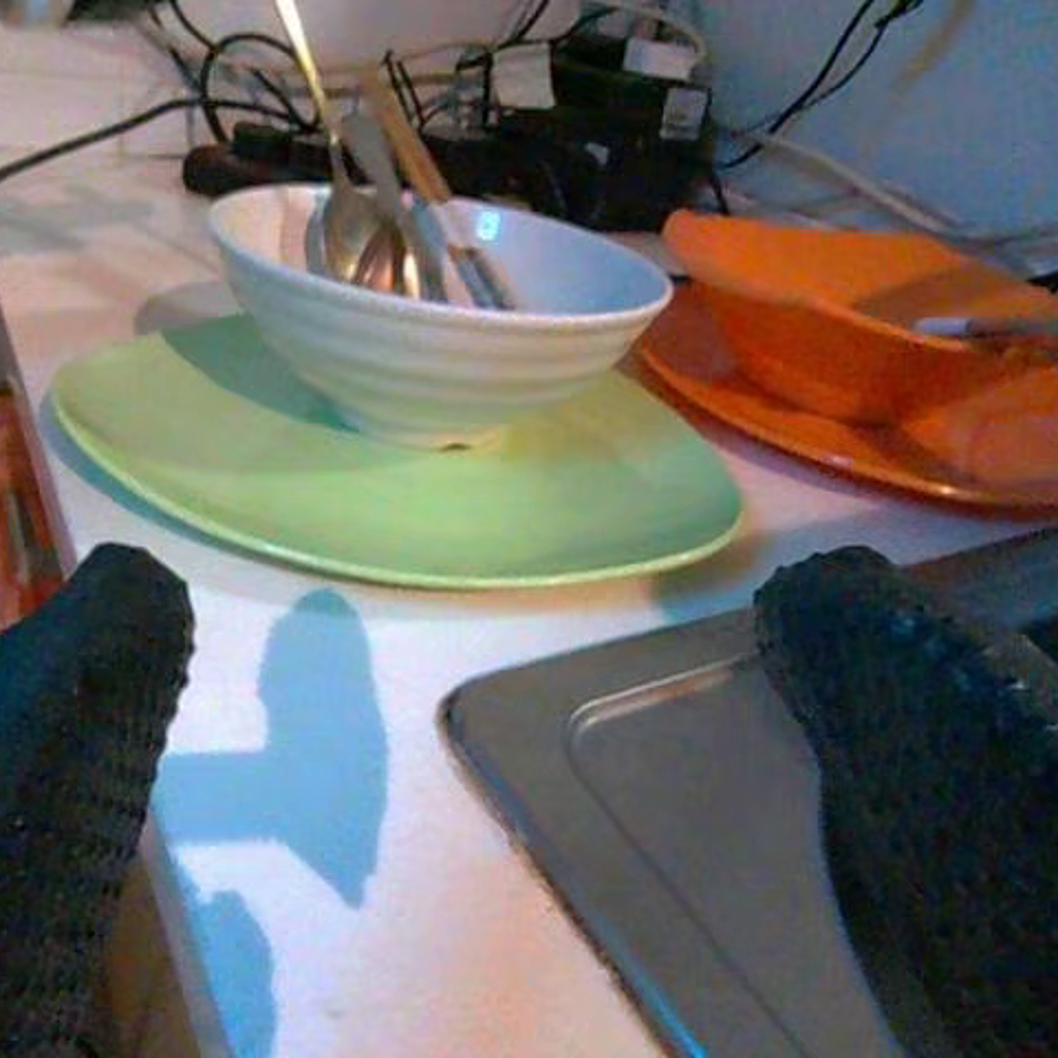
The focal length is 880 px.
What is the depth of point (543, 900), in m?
0.17
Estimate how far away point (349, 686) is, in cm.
21.1
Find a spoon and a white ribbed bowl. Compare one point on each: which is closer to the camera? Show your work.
Spoon: pixel (349, 219), depth ≈ 33.1 cm
White ribbed bowl: pixel (417, 373), depth ≈ 25.5 cm
Comparison: 25.5 < 33.1
Closer to the camera: white ribbed bowl
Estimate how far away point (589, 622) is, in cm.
24.3
